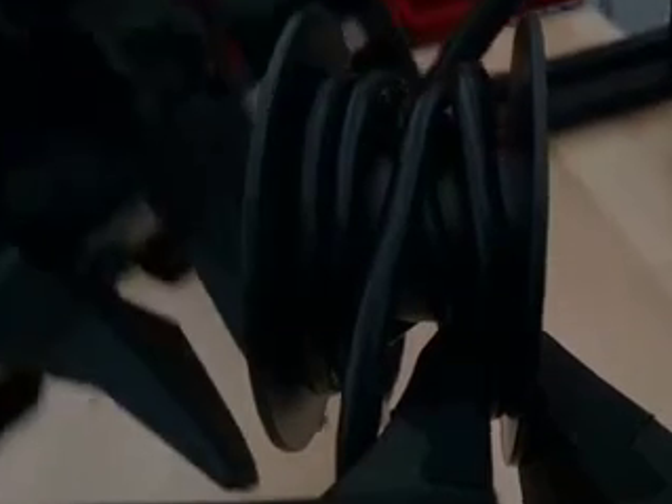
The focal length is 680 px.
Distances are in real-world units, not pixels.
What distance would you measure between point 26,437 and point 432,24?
152.5 centimetres

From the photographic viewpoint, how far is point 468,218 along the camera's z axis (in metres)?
0.089

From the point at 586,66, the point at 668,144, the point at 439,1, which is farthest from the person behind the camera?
the point at 439,1

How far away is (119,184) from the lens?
0.182 metres

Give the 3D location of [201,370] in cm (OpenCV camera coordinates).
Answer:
(-3.2, 2.9, 17.4)

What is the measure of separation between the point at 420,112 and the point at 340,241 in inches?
0.82

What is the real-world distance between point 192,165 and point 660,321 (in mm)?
241

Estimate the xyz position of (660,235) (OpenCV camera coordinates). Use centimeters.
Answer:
(17.8, -0.9, 35.2)

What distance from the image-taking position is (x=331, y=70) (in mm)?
102

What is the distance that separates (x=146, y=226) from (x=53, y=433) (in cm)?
22.7

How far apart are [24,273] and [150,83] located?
56 millimetres

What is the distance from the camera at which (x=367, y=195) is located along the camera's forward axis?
0.096m

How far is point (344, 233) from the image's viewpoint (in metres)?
0.095

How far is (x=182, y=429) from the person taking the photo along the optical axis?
0.163m

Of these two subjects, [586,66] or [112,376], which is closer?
[112,376]

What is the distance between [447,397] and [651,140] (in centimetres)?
40.0

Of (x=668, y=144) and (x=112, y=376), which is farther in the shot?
(x=668, y=144)

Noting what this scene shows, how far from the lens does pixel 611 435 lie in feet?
0.219

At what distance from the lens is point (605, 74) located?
46.5cm

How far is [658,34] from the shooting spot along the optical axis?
46.6 centimetres

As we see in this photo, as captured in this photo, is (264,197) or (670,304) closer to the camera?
(264,197)

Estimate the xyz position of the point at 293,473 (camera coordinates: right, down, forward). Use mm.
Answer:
(-17, 98, 310)

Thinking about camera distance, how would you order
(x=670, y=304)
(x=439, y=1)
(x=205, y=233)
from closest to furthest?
1. (x=205, y=233)
2. (x=670, y=304)
3. (x=439, y=1)
